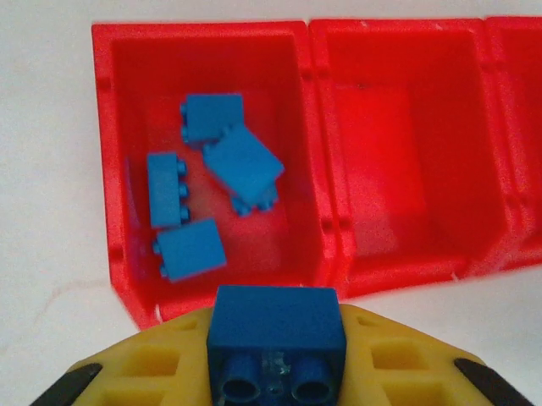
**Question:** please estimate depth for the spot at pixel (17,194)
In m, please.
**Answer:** 0.233

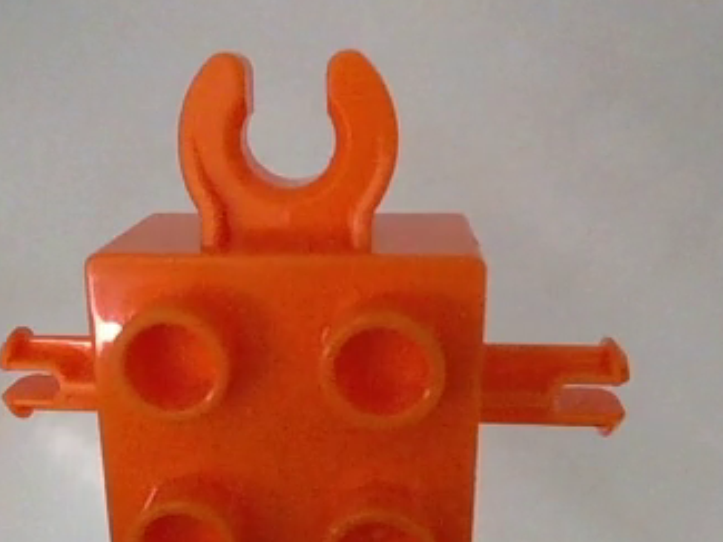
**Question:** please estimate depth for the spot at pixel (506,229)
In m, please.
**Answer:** 0.208

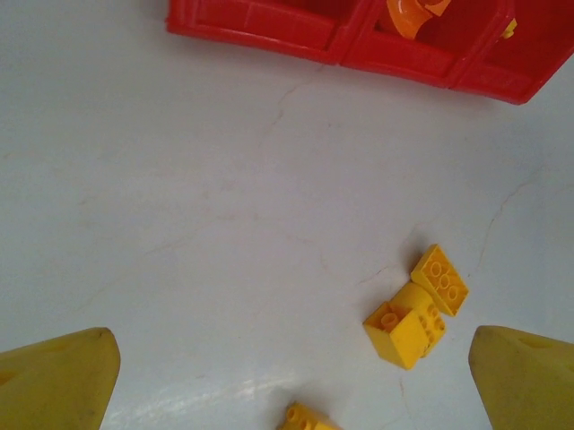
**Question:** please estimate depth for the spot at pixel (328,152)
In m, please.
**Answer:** 0.280

